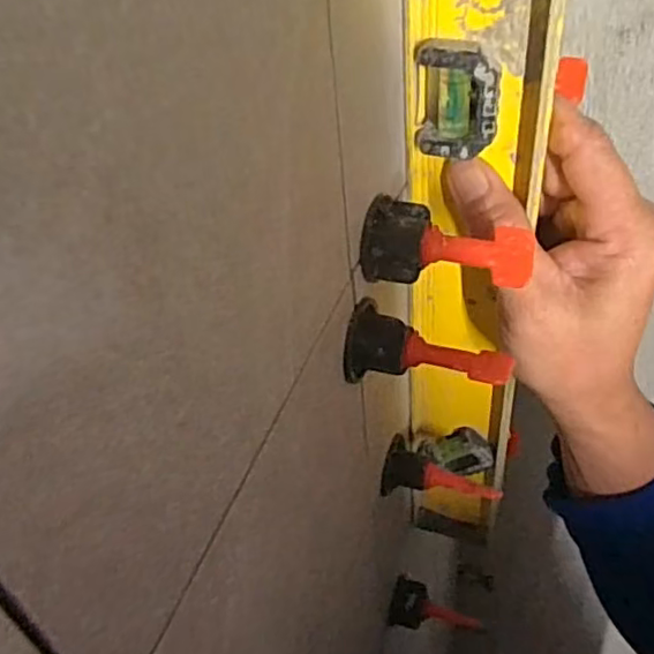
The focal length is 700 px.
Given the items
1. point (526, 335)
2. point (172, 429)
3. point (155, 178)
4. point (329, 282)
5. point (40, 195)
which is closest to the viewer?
point (40, 195)

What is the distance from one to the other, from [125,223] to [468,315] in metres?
0.24

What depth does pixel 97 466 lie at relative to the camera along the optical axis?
123mm

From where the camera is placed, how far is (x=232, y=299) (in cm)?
16.1

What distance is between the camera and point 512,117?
10.15 inches

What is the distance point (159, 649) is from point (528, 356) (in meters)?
0.18

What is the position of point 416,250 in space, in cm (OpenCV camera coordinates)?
(3.3, -2.7, 24.9)

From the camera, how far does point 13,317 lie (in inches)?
3.88

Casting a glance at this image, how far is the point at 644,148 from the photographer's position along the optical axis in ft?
1.61

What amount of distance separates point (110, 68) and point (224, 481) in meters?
0.10

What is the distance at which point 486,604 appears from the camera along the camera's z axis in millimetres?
1163

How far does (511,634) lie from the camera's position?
3.793 feet

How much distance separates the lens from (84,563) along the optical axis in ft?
0.41

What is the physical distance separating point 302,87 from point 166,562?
0.12 m

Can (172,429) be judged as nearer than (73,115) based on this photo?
No

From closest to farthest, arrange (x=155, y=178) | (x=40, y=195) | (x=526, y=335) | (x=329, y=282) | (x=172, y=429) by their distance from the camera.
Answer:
(x=40, y=195) → (x=155, y=178) → (x=172, y=429) → (x=329, y=282) → (x=526, y=335)

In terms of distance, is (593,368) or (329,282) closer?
(329,282)

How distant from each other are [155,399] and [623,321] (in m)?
0.20

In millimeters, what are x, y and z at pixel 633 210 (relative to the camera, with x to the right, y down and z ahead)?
(116, -44, 257)

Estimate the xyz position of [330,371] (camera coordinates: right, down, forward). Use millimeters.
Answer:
(1, 15, 238)

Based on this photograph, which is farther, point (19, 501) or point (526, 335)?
point (526, 335)

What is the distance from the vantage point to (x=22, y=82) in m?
0.09

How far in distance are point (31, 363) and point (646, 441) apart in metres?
0.29
